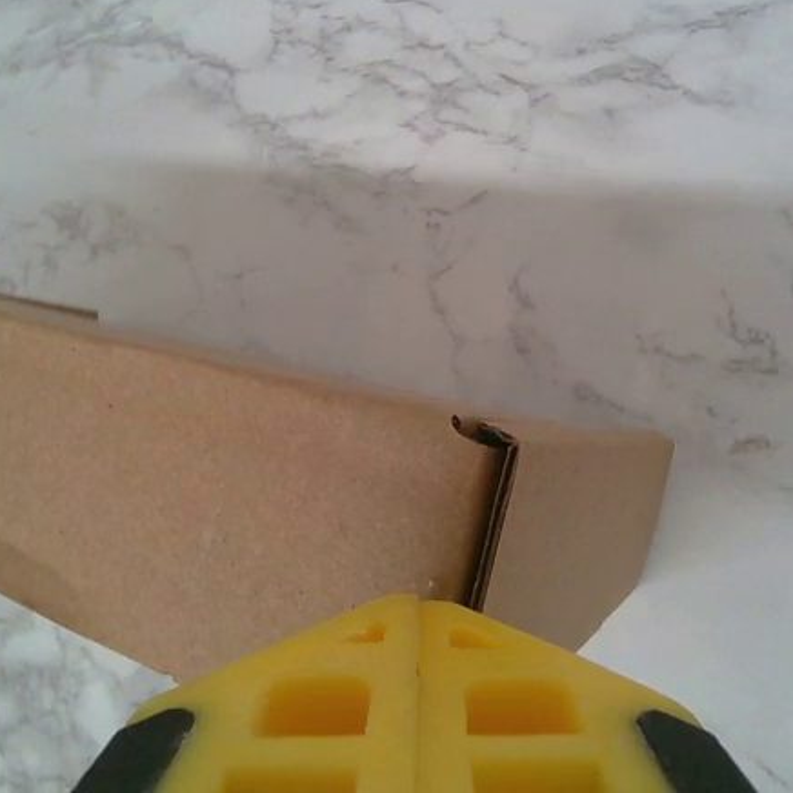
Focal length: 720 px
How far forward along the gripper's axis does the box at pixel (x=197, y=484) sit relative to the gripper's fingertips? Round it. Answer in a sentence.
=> The approach-axis offset between the TCP and the box at pixel (x=197, y=484) is 0.03 m.
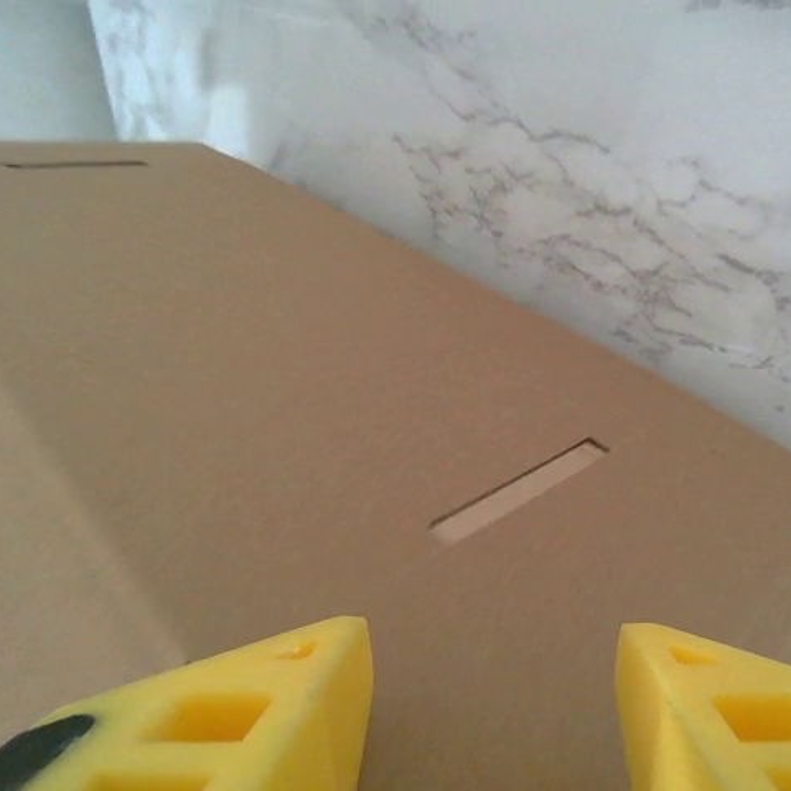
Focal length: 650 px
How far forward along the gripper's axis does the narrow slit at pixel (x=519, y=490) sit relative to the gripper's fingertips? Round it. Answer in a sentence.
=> The approach-axis offset between the TCP and the narrow slit at pixel (x=519, y=490) is 0.07 m.
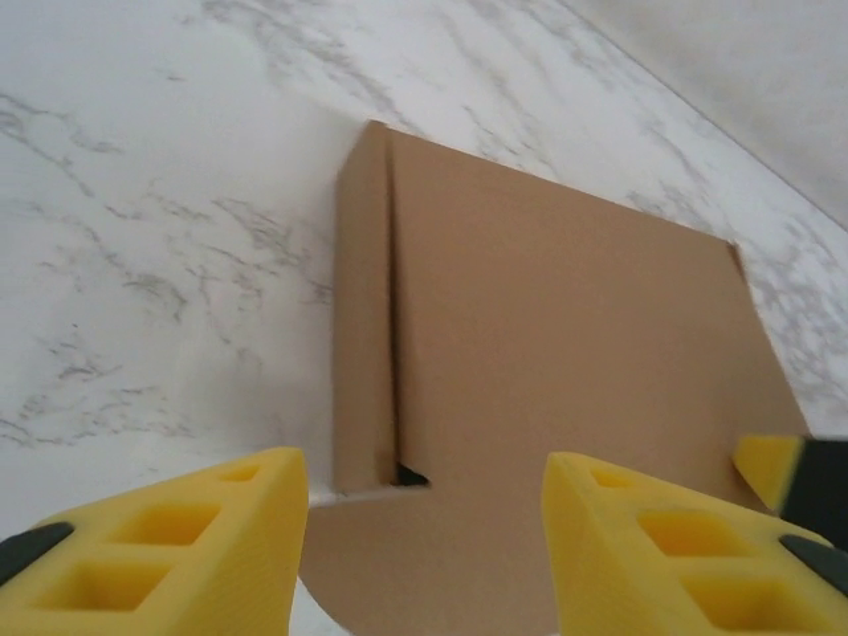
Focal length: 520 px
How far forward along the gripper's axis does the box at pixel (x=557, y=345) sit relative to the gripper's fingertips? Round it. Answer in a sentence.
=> The approach-axis offset between the TCP and the box at pixel (x=557, y=345) is 0.13 m.
